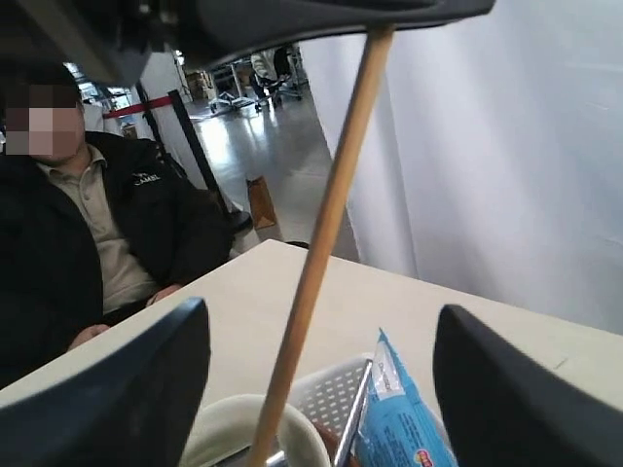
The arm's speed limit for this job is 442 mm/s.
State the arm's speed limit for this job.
The arm's speed limit is 442 mm/s.
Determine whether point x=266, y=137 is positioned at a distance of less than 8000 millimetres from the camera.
yes
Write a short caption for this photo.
A gripper holds a wooden stick over items on a table while a person sits nearby.
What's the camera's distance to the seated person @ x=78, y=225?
approximately 1002 millimetres
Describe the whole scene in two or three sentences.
A dark gripper holds a long wooden stick above a pale table, where a light-coloured round container, a metal rod and a packet sit close together, with a white perforated container beside them. A person in a dark jacket sits at the left with their face pixelated. Behind the table are a white curtain and a shiny grey floor.
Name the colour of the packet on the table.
Blue, with some white
